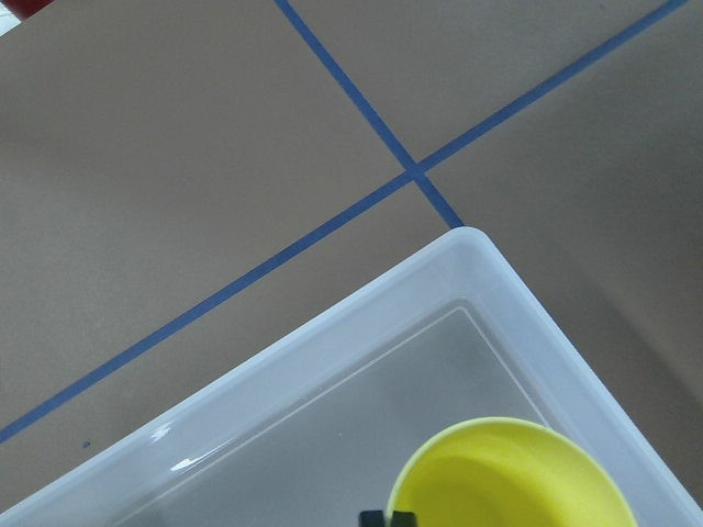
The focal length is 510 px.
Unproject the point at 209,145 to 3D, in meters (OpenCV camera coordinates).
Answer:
(-0.122, -0.104, 0.438)

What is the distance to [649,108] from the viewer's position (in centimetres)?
37.6

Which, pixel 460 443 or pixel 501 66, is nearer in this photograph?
pixel 460 443

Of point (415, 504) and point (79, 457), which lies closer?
point (415, 504)

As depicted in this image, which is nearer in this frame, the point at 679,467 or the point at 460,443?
the point at 460,443

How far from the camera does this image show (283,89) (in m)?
0.443

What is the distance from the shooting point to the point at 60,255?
43.0cm

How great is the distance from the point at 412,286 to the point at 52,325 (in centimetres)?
30.3

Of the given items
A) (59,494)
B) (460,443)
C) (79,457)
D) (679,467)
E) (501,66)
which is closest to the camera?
(460,443)

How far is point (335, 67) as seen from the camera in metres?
0.440

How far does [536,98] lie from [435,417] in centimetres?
25.3

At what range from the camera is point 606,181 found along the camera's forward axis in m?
0.365

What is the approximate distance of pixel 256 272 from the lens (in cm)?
39.2

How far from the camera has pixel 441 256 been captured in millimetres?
277

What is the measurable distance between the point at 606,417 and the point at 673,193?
19.7 cm

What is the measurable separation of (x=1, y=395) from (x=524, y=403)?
0.392 metres

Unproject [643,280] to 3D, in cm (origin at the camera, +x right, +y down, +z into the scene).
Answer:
(19.3, 0.9, 33.8)

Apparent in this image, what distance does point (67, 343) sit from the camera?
403 millimetres

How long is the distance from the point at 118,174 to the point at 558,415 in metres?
0.397

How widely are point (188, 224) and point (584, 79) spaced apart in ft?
1.091

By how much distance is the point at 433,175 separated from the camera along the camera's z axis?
1.283 ft

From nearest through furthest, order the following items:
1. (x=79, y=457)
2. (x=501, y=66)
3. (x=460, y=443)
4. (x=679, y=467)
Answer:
(x=460, y=443) → (x=679, y=467) → (x=79, y=457) → (x=501, y=66)

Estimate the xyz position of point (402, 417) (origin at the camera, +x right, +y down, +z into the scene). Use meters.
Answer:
(0.033, 0.100, 0.336)
